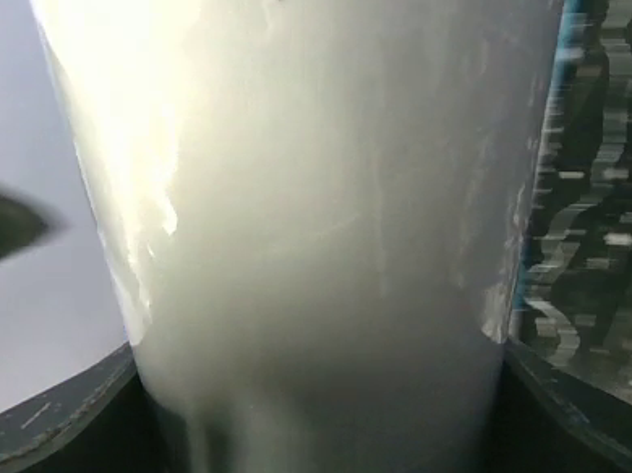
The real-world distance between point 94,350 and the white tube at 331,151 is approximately 84.4 cm.
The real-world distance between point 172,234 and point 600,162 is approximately 33.1 cm.
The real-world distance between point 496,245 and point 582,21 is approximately 34.4 cm.
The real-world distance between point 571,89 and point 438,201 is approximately 34.0 cm.
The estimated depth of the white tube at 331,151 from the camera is 6.3 cm.
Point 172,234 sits 7.0 cm from the camera.
